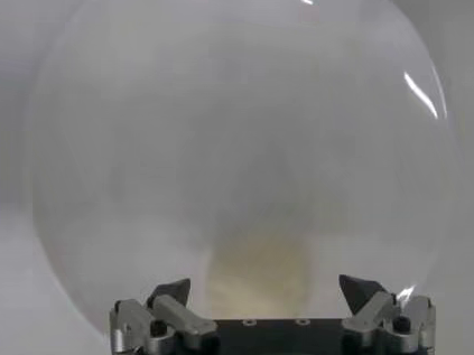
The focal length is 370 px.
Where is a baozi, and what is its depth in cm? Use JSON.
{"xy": [259, 271], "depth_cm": 28.7}
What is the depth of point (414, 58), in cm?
29.4
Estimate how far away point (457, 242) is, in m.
0.332
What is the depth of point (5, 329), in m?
0.249
